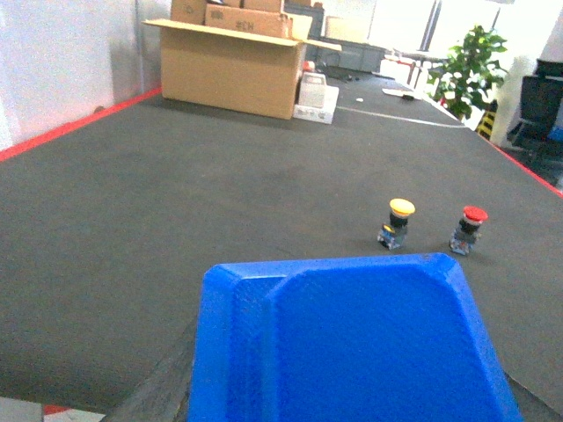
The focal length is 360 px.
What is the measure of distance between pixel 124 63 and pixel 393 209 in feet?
3.38

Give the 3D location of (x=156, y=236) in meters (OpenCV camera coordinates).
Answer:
(-0.204, 0.026, 0.545)

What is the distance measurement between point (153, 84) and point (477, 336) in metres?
1.54

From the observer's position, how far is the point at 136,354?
0.37m

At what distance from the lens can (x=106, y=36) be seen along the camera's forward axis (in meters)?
1.02

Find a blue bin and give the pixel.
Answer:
[352, 351]

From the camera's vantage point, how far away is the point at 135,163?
30.07 inches

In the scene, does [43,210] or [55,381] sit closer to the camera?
[55,381]

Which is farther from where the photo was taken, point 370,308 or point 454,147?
point 454,147

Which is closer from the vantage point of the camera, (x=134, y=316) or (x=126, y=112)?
(x=134, y=316)

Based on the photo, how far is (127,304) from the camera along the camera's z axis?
0.42 meters

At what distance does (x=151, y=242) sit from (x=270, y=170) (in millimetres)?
371

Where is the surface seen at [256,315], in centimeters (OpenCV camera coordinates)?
(-0.6, 1.8, 6.6)

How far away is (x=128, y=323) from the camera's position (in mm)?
401

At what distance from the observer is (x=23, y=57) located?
74.5 cm

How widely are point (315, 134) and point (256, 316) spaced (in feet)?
3.68

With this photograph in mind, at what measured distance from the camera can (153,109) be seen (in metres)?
1.13

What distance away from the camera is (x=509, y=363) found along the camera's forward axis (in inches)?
16.44
